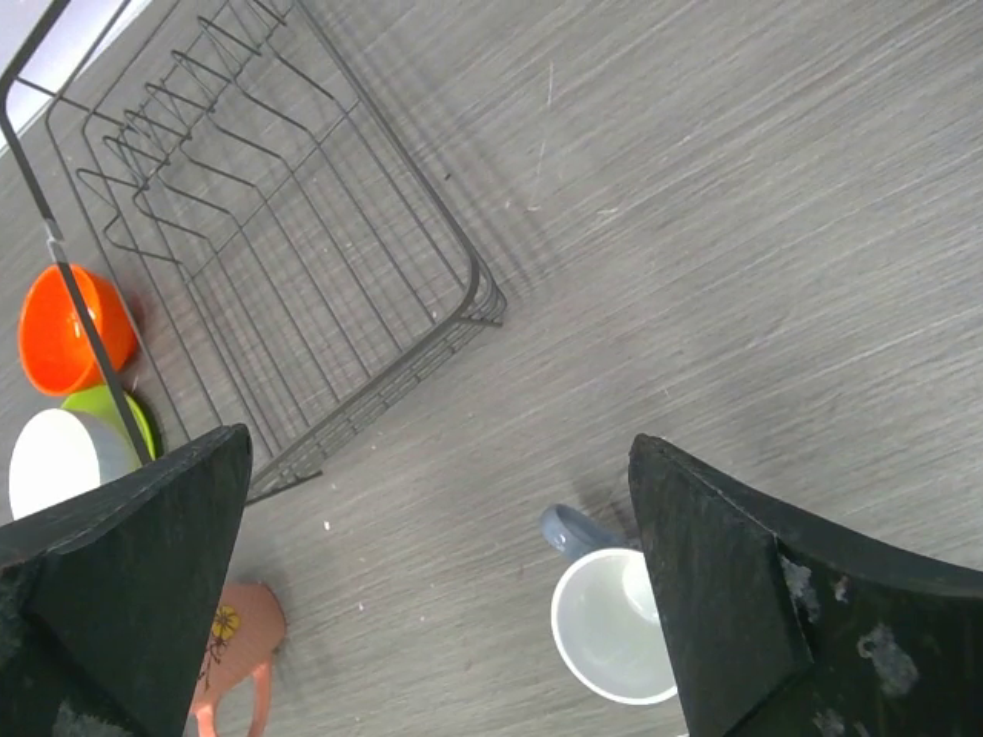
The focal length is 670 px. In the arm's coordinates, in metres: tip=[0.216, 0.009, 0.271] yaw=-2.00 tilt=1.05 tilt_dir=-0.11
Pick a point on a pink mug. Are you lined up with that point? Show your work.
Pink mug: pixel (246, 630)
Going straight down, the gripper lands at: (662, 437)
Gap right in the image ≈ -0.274 m
Gap up in the image ≈ -0.137 m
Image right, in the arm's axes = (cos(yaw), sin(yaw)) = (cos(-2.00), sin(-2.00)) = (-0.416, -0.909)
Image up, in the arm's axes = (-sin(yaw), cos(yaw)) = (0.909, -0.416)
Move = gap right × image right + gap up × image up = -0.274 × (-0.416, -0.909) + (-0.137) × (0.909, -0.416) = (-0.011, 0.306) m
Target = tip + move = (0.216, 0.009) + (-0.011, 0.306) = (0.205, 0.315) m
Distance to move = √((-0.011)² + 0.306²) = 0.306 m
Lined up (within 0.02 m)? 0.306 ≥ 0.02, so no
